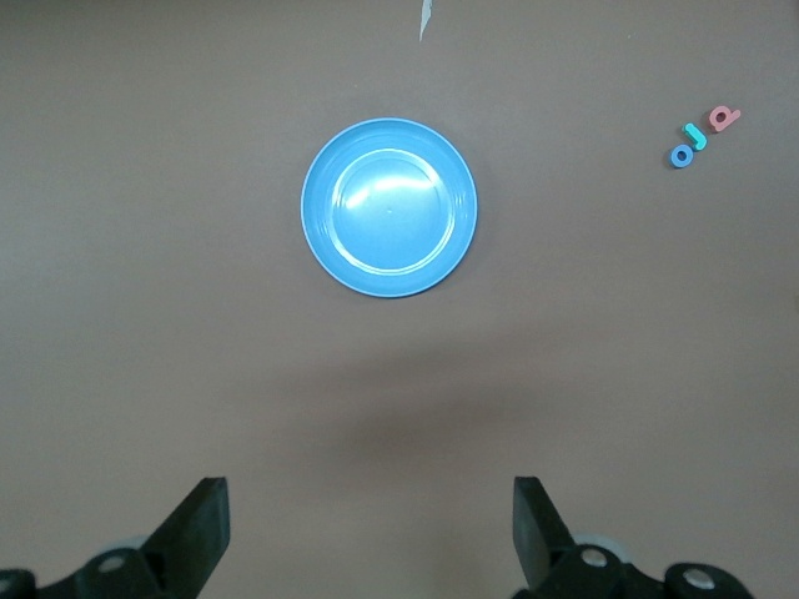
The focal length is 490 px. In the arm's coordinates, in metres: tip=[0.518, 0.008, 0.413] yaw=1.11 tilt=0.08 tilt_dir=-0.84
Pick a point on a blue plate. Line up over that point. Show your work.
Blue plate: at (390, 194)
Spot straight below the gripper: (405, 300)
Gap right in the picture: about -0.015 m
Gap up in the picture: about 0.124 m
Picture right, in the arm's axes = (cos(yaw), sin(yaw)) = (cos(1.11), sin(1.11)) = (0.445, 0.896)
Picture up, in the arm's axes = (-sin(yaw), cos(yaw)) = (-0.896, 0.445)
Move = gap right * picture right + gap up * picture up = -0.015 * (0.445, 0.896) + 0.124 * (-0.896, 0.445) = (-0.118, 0.042) m
New position = tip + move = (0.518, 0.008) + (-0.118, 0.042) = (0.400, 0.050) m
Length of the move = sqrt((-0.118)^2 + 0.042^2) = 0.125 m
Lined up before the move (within 0.02 m)? 0.125 >= 0.02, so no
